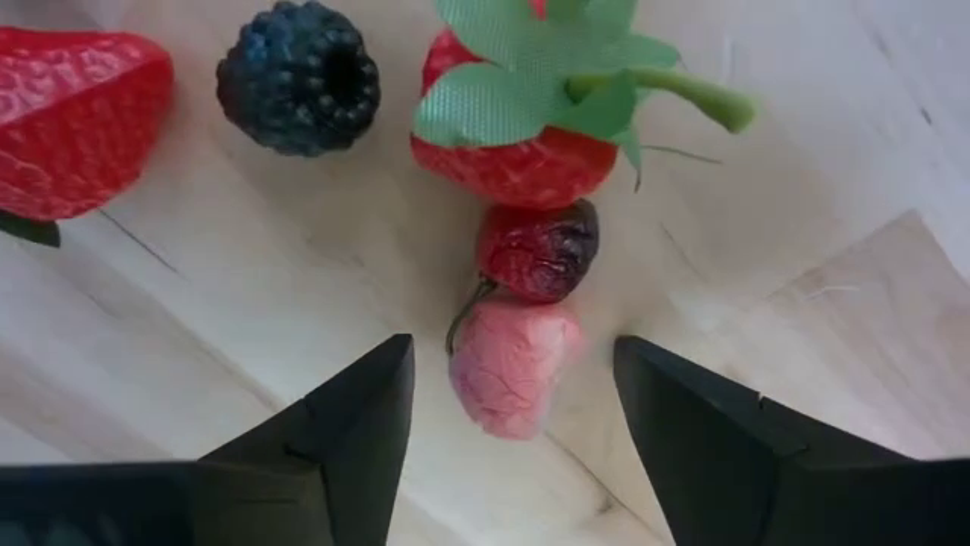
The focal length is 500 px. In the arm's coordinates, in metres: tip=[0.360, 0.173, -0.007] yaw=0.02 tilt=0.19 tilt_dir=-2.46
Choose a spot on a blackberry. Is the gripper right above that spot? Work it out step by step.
Blackberry: at (297, 76)
Where the gripper would land: (531, 358)
Offset right in the image ~ -0.040 m
Offset up in the image ~ 0.059 m
Image right, in the arm's axes = (cos(yaw), sin(yaw)) = (cos(0.02), sin(0.02)) = (1.000, 0.020)
Image up, in the arm's axes = (-sin(yaw), cos(yaw)) = (-0.020, 1.000)
Move = offset right * image right + offset up * image up = -0.040 * (1.000, 0.020) + 0.059 * (-0.020, 1.000) = (-0.041, 0.058) m
Target = tip + move = (0.360, 0.173) + (-0.041, 0.058) = (0.319, 0.231) m
Length of the move = sqrt((-0.041)**2 + 0.058**2) = 0.071 m
Lined up (within 0.02 m)? 0.071 >= 0.02, so no
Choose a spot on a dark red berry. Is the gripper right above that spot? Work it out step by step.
Dark red berry: at (540, 249)
Where the gripper would land: (531, 358)
Offset right in the image ~ 0.001 m
Offset up in the image ~ 0.028 m
Image right, in the arm's axes = (cos(yaw), sin(yaw)) = (cos(0.02), sin(0.02)) = (1.000, 0.020)
Image up, in the arm's axes = (-sin(yaw), cos(yaw)) = (-0.020, 1.000)
Move = offset right * image right + offset up * image up = 0.001 * (1.000, 0.020) + 0.028 * (-0.020, 1.000) = (0.000, 0.028) m
Target = tip + move = (0.360, 0.173) + (0.000, 0.028) = (0.360, 0.201) m
Length of the move = sqrt(0.000**2 + 0.028**2) = 0.028 m
Lined up (within 0.02 m)? 0.028 >= 0.02, so no
